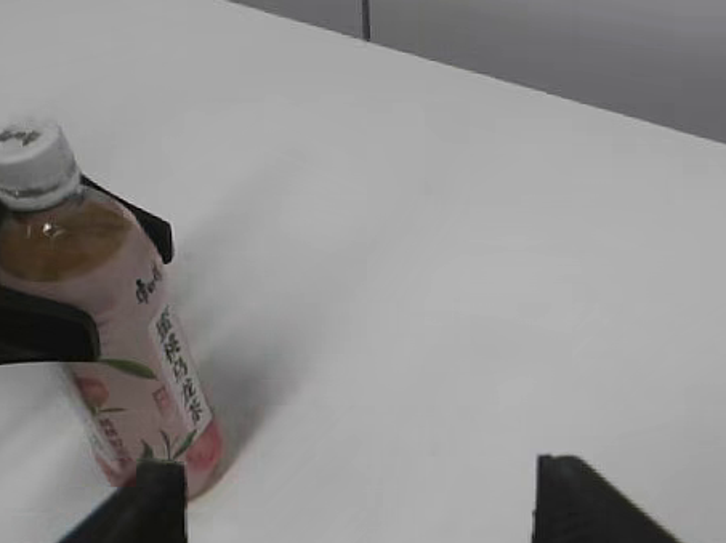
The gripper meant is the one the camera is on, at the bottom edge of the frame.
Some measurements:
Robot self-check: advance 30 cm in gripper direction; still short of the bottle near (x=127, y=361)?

No

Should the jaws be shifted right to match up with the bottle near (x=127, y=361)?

No

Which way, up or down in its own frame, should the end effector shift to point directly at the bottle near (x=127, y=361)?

Down

